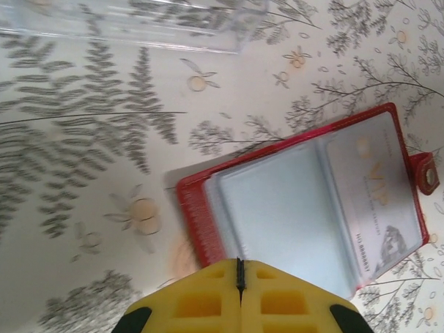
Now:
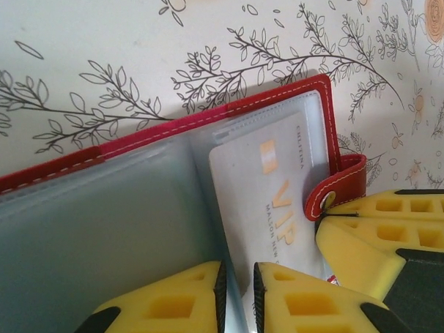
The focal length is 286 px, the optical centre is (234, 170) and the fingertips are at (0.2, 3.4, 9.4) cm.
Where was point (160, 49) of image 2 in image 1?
[278, 103]
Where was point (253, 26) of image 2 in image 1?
[326, 78]
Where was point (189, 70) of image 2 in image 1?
[293, 111]
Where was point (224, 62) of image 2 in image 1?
[312, 103]
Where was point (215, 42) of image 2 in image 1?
[305, 93]
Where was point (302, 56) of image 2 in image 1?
[361, 88]
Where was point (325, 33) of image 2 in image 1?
[375, 69]
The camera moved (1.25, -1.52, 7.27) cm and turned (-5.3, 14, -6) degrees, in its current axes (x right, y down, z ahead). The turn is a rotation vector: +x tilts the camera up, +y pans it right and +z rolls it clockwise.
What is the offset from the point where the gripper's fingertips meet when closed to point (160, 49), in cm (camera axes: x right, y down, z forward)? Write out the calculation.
Same point in image 1: (278, 103)
Lens distortion: small
Corrected for the turn = (278, 103) rotated by (5.3, -14, 6) degrees = (216, 77)
Disparity in x = 216 − 160 = 56 px
Pixels from centre = 216 − 234 = -18 px
Depth = (focal length × move right − pixels from centre × move ahead) / disparity = (286 × 1.25 − (-18) × 7.27) / 56 = (357.5 − (-130.86)) / 56 = 488.36 / 56 = 8.7 cm
Right of the camera = (x − centre x) × depth / focal length = (160 − 234) × 8.7 / 286 = -2.3 cm
Down from the camera = (y − centre y) × depth / focal length = (49 − 170) × 8.7 / 286 = -3.7 cm
Offset = (right, down, depth) − fingertips = (-2.3, -3.7, 8.7) − (0.2, 3.4, 9.4) = (-2.5, -7.1, -0.7) cm
Would closing now pinch that exact spot? no
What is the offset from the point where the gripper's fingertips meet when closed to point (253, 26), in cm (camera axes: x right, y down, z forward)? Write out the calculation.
Same point in image 1: (326, 78)
Lens distortion: small
Corrected for the turn = (326, 78) rotated by (5.3, -14, 6) degrees = (265, 60)
Disparity in y = 60 − 26 = 34 px
Pixels from centre = 60 − 170 = -110 px
Depth = (focal length × move down − pixels from centre × move ahead) / disparity = (286 × (-1.52) − (-110) × 7.27) / 34 = (-434.72 − (-799.7)) / 34 = 364.98 / 34 = 10.7 cm
Right of the camera = (x − centre x) × depth / focal length = (253 − 234) × 10.7 / 286 = 0.7 cm
Down from the camera = (y − centre y) × depth / focal length = (26 − 170) × 10.7 / 286 = -5.4 cm
Offset = (right, down, depth) − fingertips = (0.7, -5.4, 10.7) − (0.2, 3.4, 9.4) = (0.5, -8.8, 1.3) cm
Would closing now pinch that exact spot? no
